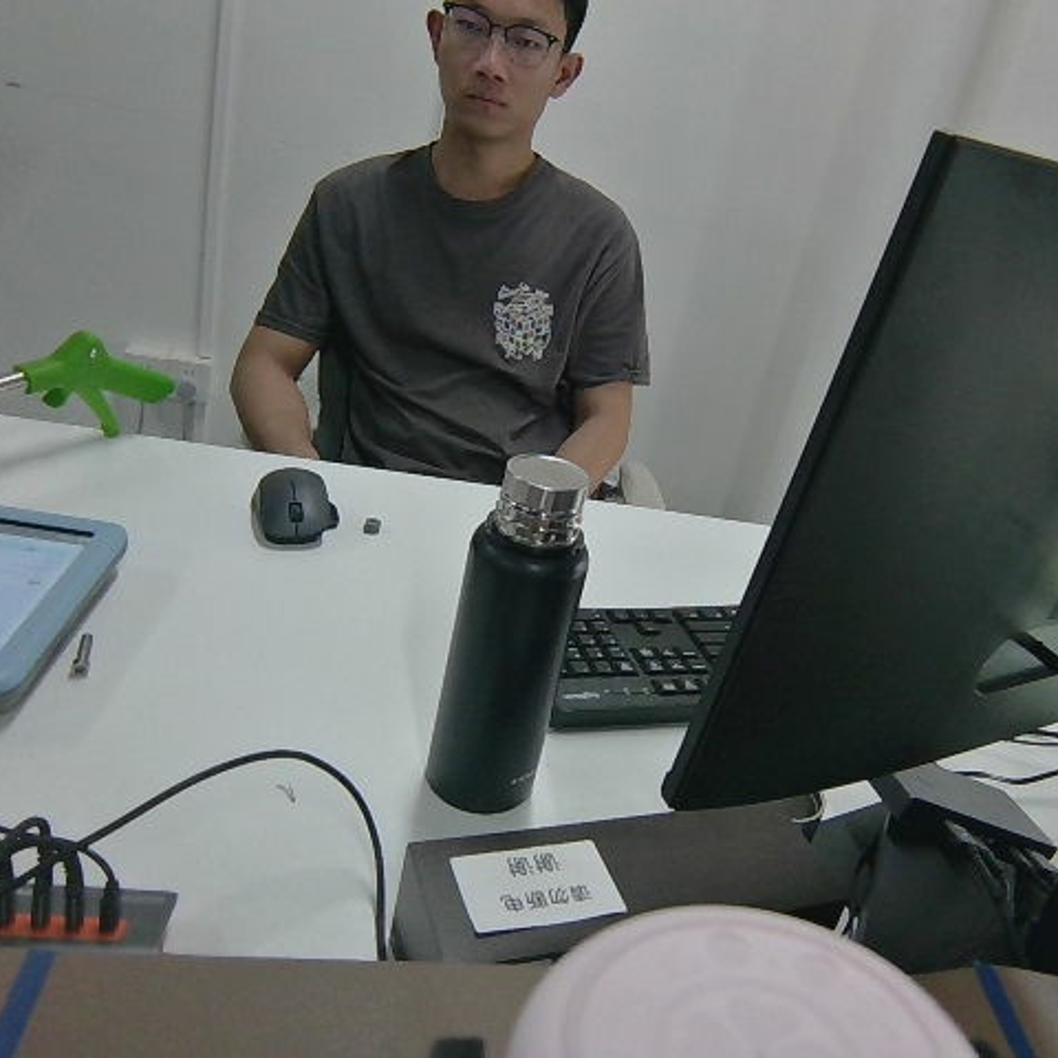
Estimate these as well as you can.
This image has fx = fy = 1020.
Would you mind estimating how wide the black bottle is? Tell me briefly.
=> I'd put it at 66 mm.
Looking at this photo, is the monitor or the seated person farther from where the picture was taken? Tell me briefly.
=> Looks like the seated person.
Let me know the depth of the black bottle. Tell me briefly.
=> Roughly 587 mm.
